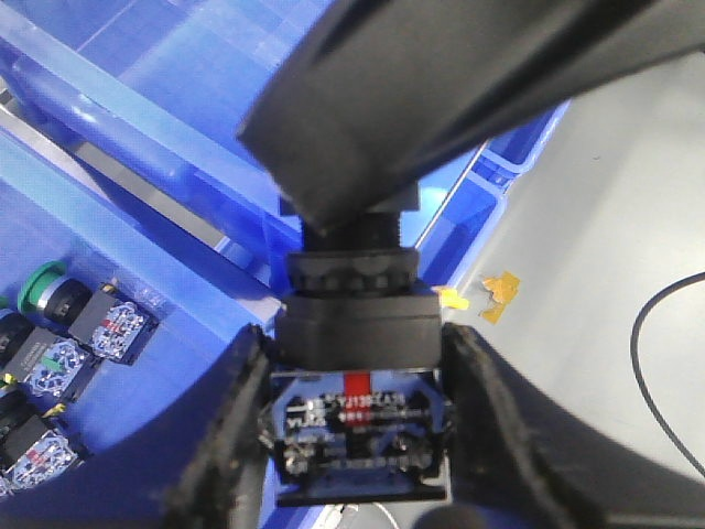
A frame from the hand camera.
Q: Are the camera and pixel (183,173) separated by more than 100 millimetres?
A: Yes.
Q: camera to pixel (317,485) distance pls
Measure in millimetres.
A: About 110 millimetres.
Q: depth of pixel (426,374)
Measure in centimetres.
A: About 10.9 centimetres.
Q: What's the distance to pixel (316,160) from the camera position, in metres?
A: About 0.089 metres.
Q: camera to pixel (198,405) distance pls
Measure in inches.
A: About 3.4 inches.
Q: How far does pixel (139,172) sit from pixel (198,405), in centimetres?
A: About 21.1 centimetres.
